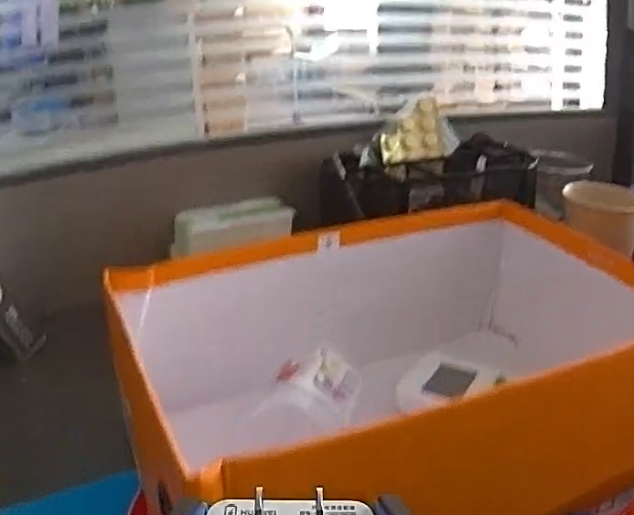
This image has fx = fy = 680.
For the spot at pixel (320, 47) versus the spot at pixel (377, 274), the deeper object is the spot at pixel (320, 47).
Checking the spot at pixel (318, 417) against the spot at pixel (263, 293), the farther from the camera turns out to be the spot at pixel (263, 293).
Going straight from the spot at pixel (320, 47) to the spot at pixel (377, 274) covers 0.255 m.
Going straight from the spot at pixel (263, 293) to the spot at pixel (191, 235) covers 0.154 m.
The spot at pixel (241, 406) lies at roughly 0.425 m from the camera.
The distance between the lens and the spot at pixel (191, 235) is 0.550 m.
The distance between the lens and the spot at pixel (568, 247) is 0.426 m.
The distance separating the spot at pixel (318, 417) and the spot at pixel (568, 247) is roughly 0.201 m.
